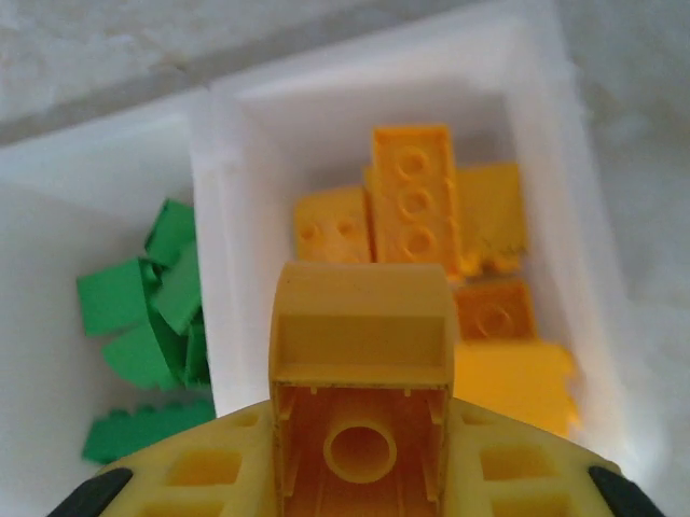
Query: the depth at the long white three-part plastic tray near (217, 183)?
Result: ~15.1 centimeters
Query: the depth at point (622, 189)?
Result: ~19.1 centimeters
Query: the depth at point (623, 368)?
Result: ~11.6 centimeters
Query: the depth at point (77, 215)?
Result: ~21.6 centimeters
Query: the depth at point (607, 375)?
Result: ~12.2 centimeters
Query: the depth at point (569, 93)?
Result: ~12.8 centimeters
